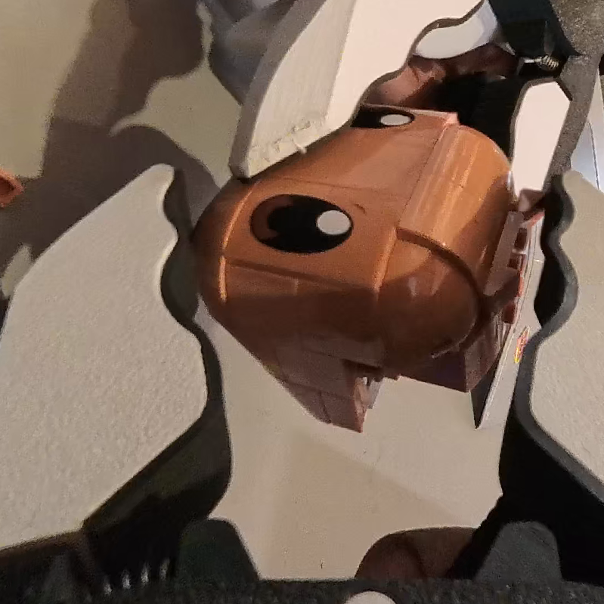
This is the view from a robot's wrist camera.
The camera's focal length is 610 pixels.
The difference in camera distance, the surface at 462,182 minus the surface at 597,367, is 39 mm.
In this photo, of the surface at 525,102 and the surface at 492,462, the more distant one is the surface at 492,462.
In camera coordinates, the surface at 411,114 has a depth of 134 mm.
